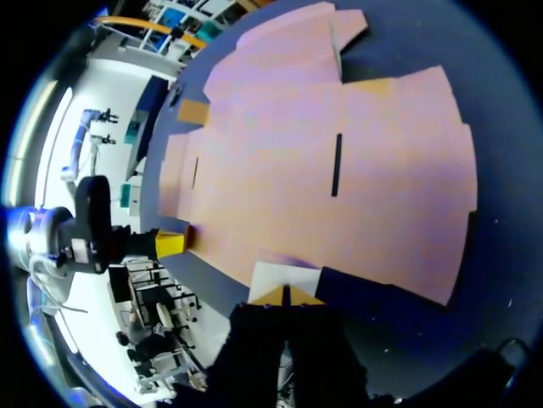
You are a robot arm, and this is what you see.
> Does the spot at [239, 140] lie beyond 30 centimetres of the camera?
No.
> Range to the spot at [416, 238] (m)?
Roughly 0.080 metres.
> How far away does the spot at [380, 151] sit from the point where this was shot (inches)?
Approximately 3.7 inches.
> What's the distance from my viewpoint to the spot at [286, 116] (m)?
The camera is 0.135 metres from the spot at [286, 116].
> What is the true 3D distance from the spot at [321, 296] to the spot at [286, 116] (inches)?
My estimate is 5.7 inches.
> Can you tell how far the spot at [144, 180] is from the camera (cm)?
Estimated at 47.2 centimetres.
